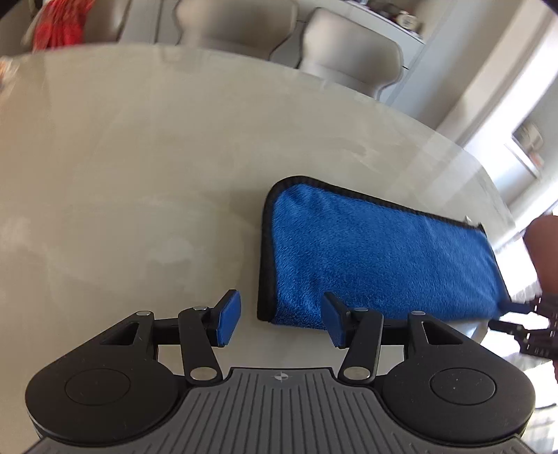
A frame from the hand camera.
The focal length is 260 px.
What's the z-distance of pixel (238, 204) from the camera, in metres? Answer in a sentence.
Looking through the camera, pixel (238, 204) is about 0.211 m away.
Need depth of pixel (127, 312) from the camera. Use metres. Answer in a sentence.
Pixel (127, 312) has a depth from the camera of 0.137 m.
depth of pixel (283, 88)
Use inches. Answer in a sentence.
The camera sees pixel (283, 88) at a depth of 14.3 in.
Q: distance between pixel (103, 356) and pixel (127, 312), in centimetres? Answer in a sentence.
As the crow flies, pixel (103, 356) to pixel (127, 312) is 9.3 cm.
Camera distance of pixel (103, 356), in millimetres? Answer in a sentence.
From the viewpoint of this photo, pixel (103, 356) is 56 mm away.
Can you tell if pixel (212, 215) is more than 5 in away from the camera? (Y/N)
Y.
